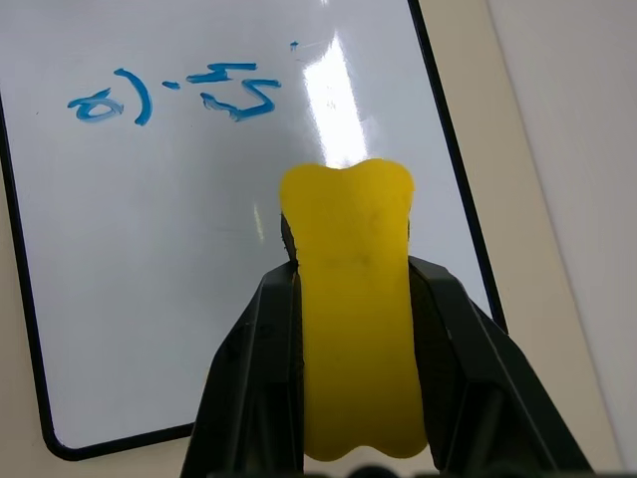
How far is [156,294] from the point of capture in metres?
0.155

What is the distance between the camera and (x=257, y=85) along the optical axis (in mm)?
163

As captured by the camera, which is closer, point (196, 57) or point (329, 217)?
point (329, 217)

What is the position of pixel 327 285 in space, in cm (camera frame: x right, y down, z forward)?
(0.2, 1.0, 8.2)

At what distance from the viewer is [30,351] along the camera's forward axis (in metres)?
0.154

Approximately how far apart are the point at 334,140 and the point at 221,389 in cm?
12.1

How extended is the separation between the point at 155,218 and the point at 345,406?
117 millimetres

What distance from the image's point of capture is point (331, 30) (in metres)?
0.165

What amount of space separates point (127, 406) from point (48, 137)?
0.377ft

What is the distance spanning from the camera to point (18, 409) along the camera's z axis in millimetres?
153

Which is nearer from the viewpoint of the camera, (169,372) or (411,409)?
(411,409)

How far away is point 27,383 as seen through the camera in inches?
6.09

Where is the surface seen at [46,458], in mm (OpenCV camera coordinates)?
(-107, 86, 151)

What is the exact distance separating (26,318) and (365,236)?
0.149 metres

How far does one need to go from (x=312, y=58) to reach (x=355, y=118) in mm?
31

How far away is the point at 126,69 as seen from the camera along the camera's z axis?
164 millimetres

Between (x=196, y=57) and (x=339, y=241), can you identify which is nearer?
(x=339, y=241)

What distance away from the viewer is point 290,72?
16.3cm

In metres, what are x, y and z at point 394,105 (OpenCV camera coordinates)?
(0.032, -0.056, 0.164)

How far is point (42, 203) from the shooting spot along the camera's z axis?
15.8cm

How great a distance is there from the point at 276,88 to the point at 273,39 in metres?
0.022
